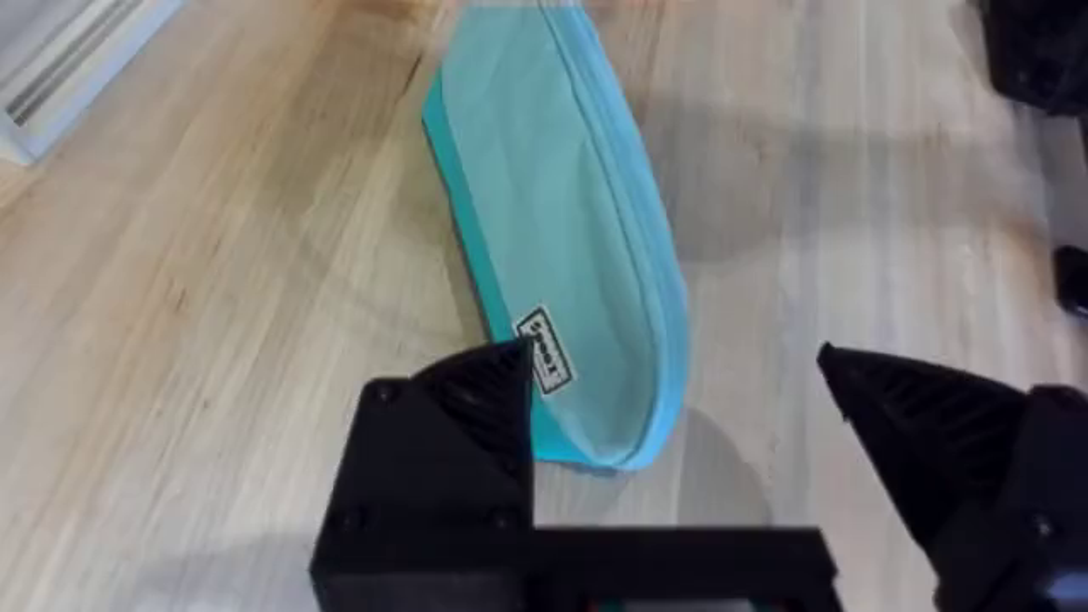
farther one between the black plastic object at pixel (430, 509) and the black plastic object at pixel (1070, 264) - the black plastic object at pixel (1070, 264)
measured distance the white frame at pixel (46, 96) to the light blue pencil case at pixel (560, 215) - 10.4 in
